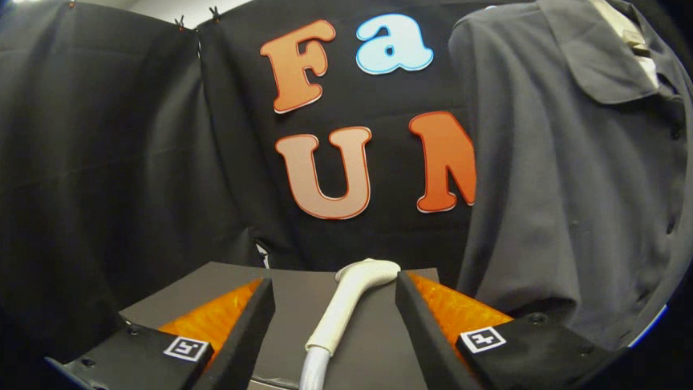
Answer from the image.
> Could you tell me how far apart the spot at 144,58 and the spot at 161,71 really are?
9.4 cm.
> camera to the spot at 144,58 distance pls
51.5 cm.
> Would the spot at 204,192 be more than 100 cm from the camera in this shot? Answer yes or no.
No.
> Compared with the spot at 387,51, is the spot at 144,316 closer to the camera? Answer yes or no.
Yes.
